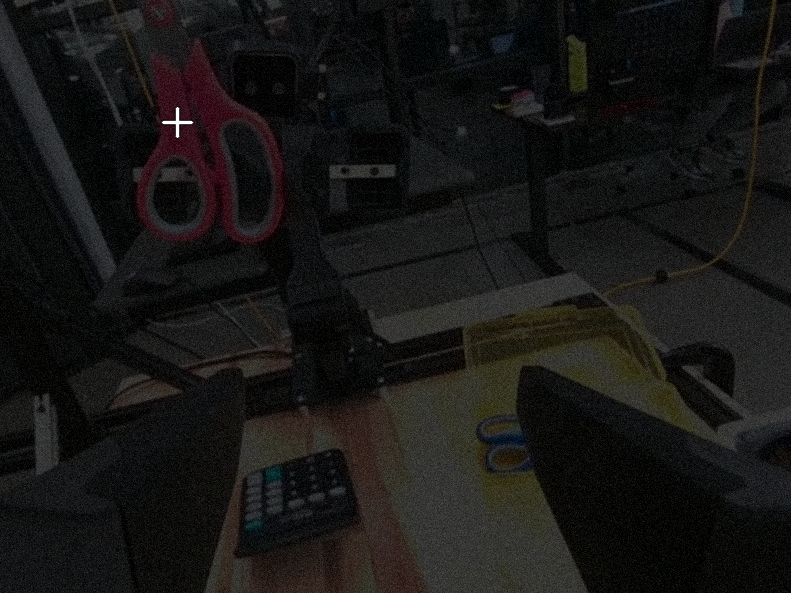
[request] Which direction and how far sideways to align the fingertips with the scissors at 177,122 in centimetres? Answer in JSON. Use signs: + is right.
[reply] {"right_cm": -8.4}
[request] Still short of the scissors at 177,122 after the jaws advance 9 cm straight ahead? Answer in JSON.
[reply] {"value": true}
